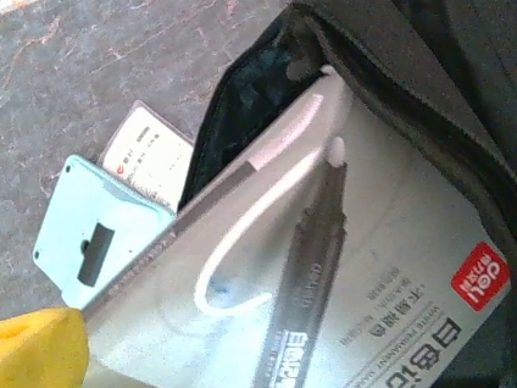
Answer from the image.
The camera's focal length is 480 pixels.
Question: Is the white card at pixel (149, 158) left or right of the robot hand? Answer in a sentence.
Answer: With the gripper as reference, the white card at pixel (149, 158) sits to the left.

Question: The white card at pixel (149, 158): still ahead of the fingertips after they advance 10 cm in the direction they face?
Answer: yes

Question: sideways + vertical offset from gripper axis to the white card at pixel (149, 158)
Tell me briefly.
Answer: Shift 14.5 cm left and 12.6 cm down.

